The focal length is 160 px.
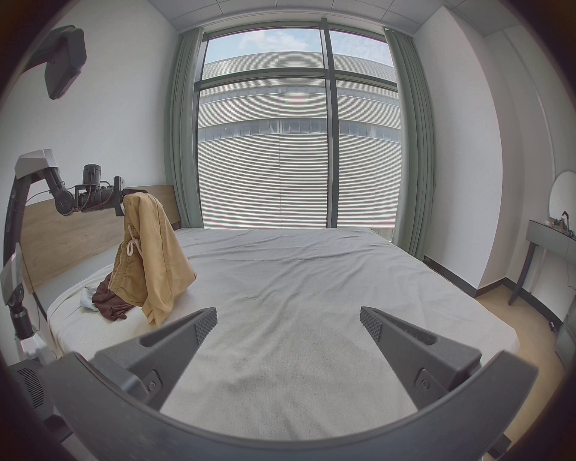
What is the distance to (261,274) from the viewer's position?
2.288 feet

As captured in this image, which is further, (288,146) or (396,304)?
(288,146)

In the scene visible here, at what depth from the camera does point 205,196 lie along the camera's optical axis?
1541 mm

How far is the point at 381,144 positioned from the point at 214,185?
1741mm

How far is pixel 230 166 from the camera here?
1471 mm

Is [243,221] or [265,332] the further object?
[243,221]

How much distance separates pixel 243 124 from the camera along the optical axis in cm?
136.5

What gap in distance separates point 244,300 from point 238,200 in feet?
4.028

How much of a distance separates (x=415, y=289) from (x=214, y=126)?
205.2cm

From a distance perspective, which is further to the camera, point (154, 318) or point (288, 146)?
point (288, 146)

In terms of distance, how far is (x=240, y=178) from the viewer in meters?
1.502

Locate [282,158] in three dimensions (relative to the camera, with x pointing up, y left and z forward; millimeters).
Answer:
(716, 52, 1457)

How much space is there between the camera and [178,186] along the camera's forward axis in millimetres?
1354

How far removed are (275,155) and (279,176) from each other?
223 mm

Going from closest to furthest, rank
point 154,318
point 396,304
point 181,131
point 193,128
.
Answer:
1. point 154,318
2. point 396,304
3. point 181,131
4. point 193,128

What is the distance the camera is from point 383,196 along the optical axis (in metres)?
1.397

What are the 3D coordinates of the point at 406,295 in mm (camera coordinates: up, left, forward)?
(-243, -448, 475)

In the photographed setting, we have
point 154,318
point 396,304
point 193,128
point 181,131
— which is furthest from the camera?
point 193,128

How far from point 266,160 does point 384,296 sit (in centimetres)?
146.3

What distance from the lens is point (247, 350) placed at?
1.084 ft

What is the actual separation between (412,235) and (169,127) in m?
2.761

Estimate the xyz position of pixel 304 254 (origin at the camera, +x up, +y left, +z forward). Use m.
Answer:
(-0.137, -0.095, 0.901)

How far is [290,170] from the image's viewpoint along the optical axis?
1488 mm
